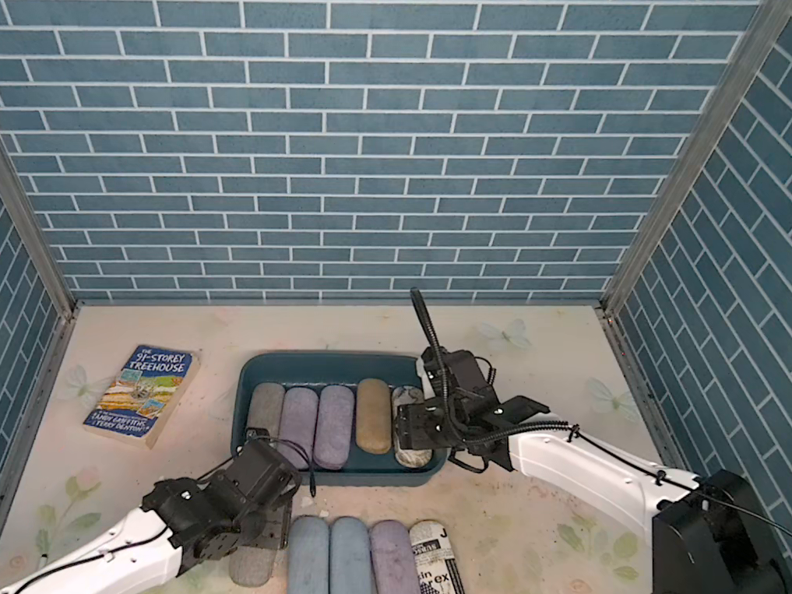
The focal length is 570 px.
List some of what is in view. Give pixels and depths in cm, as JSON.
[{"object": "tan fabric glasses case", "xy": [373, 395], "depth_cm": 105.3}, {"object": "world map glasses case", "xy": [411, 458], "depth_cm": 96.6}, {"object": "blue paperback book", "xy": [141, 399], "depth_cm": 104.3}, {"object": "newspaper flag print glasses case", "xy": [441, 588], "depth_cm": 82.6}]
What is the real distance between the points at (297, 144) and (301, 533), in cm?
64.4
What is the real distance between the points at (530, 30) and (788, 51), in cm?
36.1
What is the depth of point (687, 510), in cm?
47.7
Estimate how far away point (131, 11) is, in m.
0.82
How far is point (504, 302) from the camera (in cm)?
126.8
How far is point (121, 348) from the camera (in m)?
1.14
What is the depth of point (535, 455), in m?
0.61
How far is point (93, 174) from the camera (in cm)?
103.3
